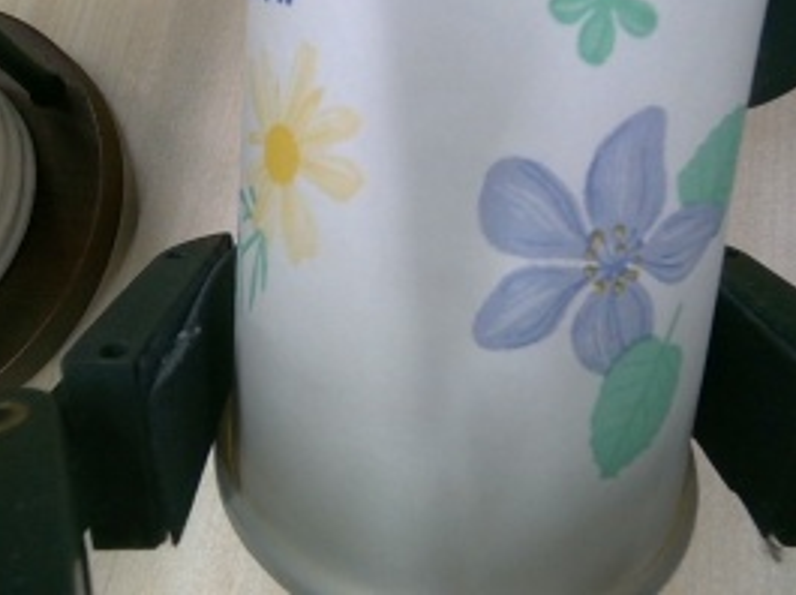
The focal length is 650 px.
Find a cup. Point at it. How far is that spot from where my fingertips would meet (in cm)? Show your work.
Where the fingertips would meet: at (437, 278), depth ≈ 11.4 cm
Cup: at (506, 19), depth ≈ 4.6 cm
Forward = object depth - fingertip depth = 4.6 - 11.4 = -6.8 cm
Right of the fingertips ≈ -0.1 cm
Down from the fingertips ≈ -2.3 cm
Straight-line distance = sqrt(forward^2 + right^2 + down^2) = sqrt((-6.8)^2 + (-0.1)^2 + (-2.3)^2) = 7.2 cm
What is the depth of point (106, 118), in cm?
15.9
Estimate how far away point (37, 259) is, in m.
0.144
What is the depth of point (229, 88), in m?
0.166
